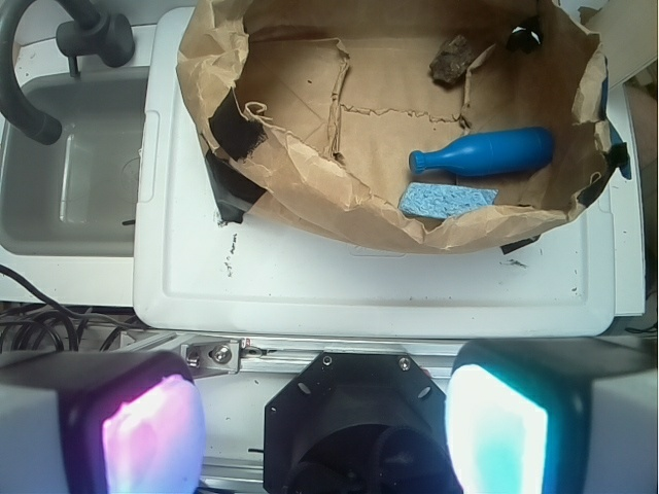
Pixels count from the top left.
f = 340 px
Input: Who's closer to the camera, the brown paper bag or the blue bottle?
Output: Should be the blue bottle.
Input: I need the actual distance from the blue bottle at 522,149 to the brown paper bag at 312,95, not the on-screen one. Use inches. Round it.
Output: Straight line: 7 inches.
Input: Does the width of the blue bottle exceed 0.5 inches?
Output: Yep.
